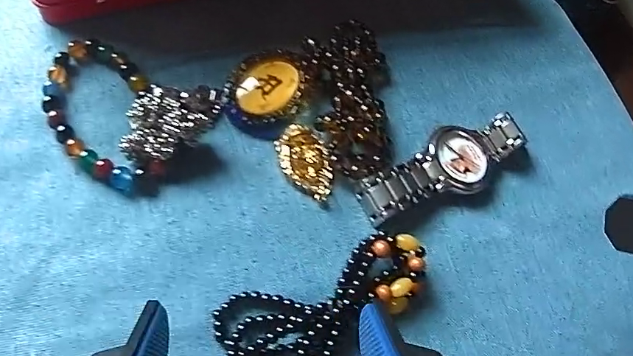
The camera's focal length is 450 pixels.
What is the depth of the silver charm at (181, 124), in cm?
16.6
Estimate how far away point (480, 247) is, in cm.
16.4
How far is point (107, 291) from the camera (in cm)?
14.4
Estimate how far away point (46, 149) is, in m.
0.164
